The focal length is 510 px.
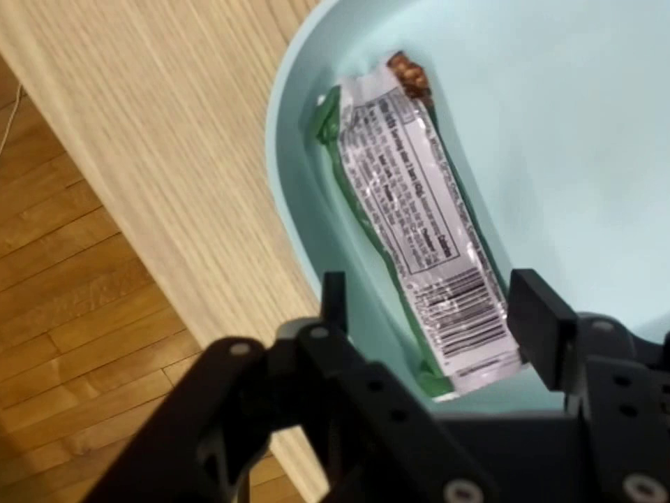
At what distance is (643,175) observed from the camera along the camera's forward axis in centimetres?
19.7

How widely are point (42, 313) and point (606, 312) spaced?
113.4 cm

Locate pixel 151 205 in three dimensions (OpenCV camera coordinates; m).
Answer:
(-0.078, -0.019, 0.216)

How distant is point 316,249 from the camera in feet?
0.616

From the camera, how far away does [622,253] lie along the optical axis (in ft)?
0.680

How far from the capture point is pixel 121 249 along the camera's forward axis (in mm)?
1020

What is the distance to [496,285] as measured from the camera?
0.180m

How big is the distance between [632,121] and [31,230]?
1098 millimetres

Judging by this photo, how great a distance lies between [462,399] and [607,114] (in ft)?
0.415

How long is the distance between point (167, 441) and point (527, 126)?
6.57 inches

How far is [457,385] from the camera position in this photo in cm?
20.4

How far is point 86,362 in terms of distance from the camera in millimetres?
1109

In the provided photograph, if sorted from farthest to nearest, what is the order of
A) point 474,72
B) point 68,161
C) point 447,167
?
point 68,161 > point 474,72 > point 447,167

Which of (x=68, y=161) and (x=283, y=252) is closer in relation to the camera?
(x=283, y=252)

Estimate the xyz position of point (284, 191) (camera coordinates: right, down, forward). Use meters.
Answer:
(-0.017, -0.021, 0.174)

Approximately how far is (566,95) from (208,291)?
0.544 ft

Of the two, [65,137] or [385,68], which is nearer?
[385,68]

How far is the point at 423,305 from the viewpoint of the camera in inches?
7.30

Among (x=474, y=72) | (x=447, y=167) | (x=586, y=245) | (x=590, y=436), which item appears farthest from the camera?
(x=586, y=245)

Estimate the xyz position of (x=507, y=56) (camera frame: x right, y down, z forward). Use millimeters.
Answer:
(63, -71, 184)

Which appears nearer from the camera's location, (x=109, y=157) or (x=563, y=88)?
(x=563, y=88)

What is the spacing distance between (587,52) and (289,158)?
11.4 centimetres

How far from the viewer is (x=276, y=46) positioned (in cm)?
19.2
